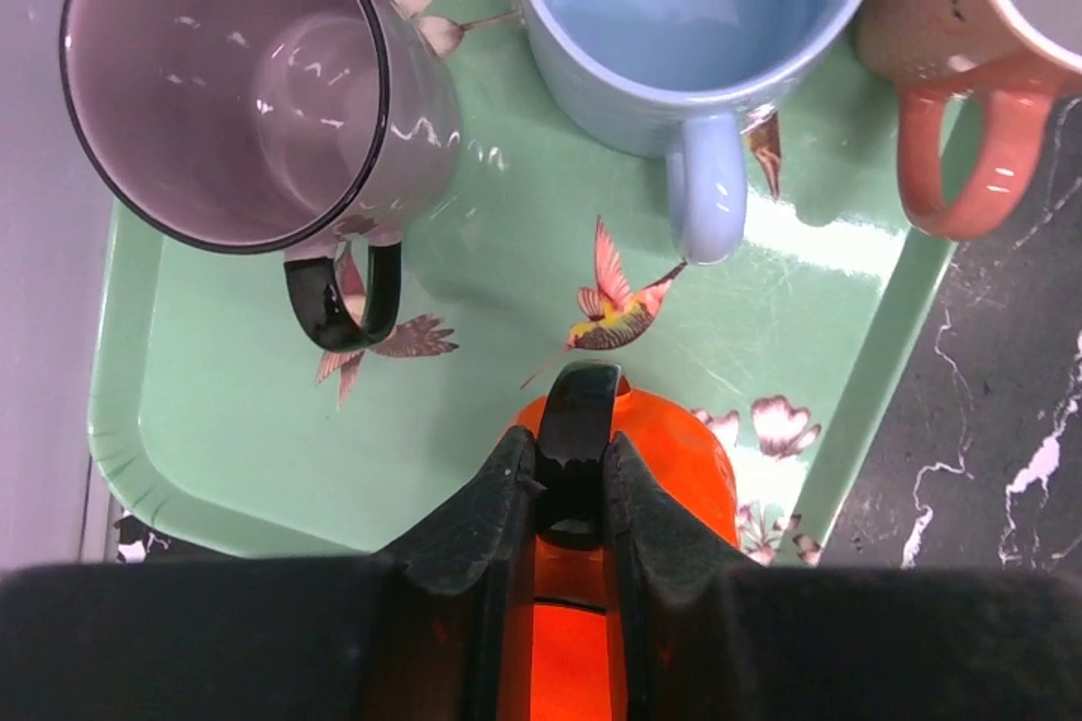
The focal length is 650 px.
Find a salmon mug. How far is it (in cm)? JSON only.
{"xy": [266, 111], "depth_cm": 24.4}
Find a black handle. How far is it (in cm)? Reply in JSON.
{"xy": [332, 331], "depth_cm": 19.1}
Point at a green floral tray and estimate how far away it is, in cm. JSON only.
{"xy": [275, 449], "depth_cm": 28.4}
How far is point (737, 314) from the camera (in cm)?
25.6
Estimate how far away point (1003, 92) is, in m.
0.160
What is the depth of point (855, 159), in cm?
24.0
